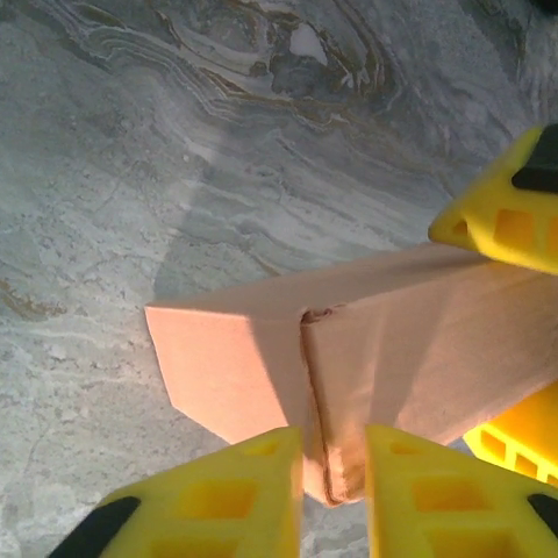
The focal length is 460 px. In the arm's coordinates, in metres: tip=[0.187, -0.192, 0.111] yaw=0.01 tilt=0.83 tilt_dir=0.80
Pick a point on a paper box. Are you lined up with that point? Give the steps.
Paper box: at (435, 331)
Spot straight below the gripper: (327, 450)
Gap right in the image ~ 0.031 m
Gap up in the image ~ 0.025 m
Image right, in the arm's axes = (cos(yaw), sin(yaw)) = (cos(0.01), sin(0.01)) = (1.000, 0.010)
Image up, in the arm's axes = (-sin(yaw), cos(yaw)) = (-0.010, 1.000)
Move = gap right * image right + gap up * image up = 0.031 * (1.000, 0.010) + 0.025 * (-0.010, 1.000) = (0.031, 0.025) m
Target = tip + move = (0.187, -0.192) + (0.031, 0.025) = (0.218, -0.167) m
Distance to move = sqrt(0.031**2 + 0.025**2) = 0.040 m
Lined up (within 0.02 m)? 0.040 >= 0.02, so no
